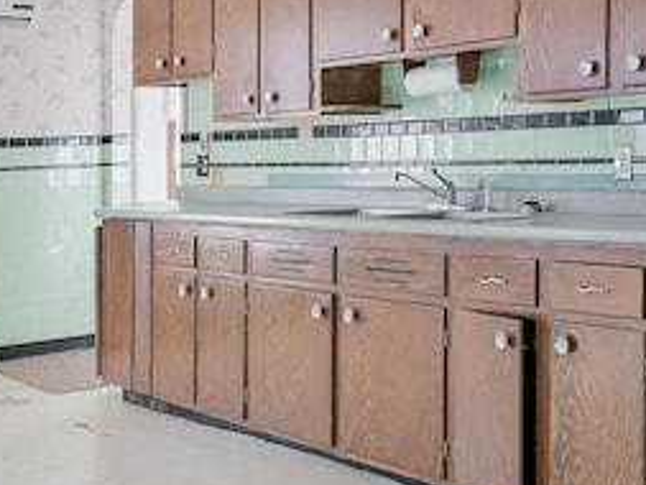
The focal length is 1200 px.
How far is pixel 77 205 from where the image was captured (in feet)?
22.3

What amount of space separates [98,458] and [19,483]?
0.37 meters

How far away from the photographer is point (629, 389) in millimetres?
3094

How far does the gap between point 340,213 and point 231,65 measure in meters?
0.89

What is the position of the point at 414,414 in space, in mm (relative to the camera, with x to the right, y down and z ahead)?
(288, 534, 3771)

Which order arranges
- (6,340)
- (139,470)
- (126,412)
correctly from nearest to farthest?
1. (139,470)
2. (126,412)
3. (6,340)

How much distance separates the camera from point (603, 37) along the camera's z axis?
3.46 m

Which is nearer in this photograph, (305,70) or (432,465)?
(432,465)

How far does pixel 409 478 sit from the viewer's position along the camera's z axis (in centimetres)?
388

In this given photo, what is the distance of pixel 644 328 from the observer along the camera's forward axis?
305 cm

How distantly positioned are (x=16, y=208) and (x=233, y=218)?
2.40 meters

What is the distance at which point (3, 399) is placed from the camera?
18.2ft

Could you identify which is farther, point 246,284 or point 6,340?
point 6,340

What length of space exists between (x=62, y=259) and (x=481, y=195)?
3222mm

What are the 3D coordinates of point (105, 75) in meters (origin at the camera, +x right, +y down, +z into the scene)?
(-1.23, -0.95, 6.82)

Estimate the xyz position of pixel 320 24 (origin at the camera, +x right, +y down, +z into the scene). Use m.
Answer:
(-0.01, -0.85, 4.65)

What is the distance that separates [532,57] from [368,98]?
1147 mm

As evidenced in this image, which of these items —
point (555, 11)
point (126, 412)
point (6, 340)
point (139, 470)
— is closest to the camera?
point (555, 11)

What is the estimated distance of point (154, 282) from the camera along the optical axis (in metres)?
5.12

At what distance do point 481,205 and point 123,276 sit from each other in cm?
182

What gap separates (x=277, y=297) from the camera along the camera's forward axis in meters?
4.38

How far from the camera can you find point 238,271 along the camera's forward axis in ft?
15.1

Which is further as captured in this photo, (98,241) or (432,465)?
(98,241)
